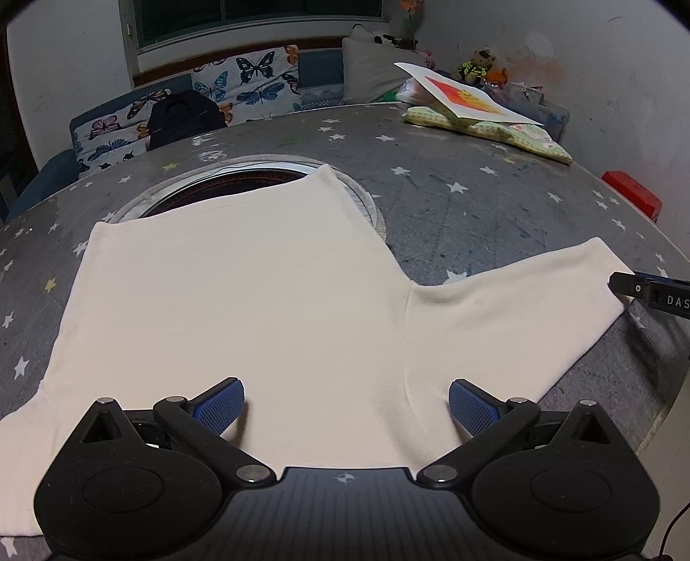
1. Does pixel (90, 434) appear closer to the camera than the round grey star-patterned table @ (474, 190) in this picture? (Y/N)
Y.
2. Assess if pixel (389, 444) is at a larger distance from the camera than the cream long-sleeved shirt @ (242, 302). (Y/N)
N.
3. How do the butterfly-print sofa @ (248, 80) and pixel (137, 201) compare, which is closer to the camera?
Pixel (137, 201), it seems.
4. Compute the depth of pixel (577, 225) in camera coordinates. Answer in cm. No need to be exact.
30 cm from the camera.
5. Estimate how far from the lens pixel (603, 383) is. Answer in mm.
Depth: 168 mm.
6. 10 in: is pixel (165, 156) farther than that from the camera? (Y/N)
Y.
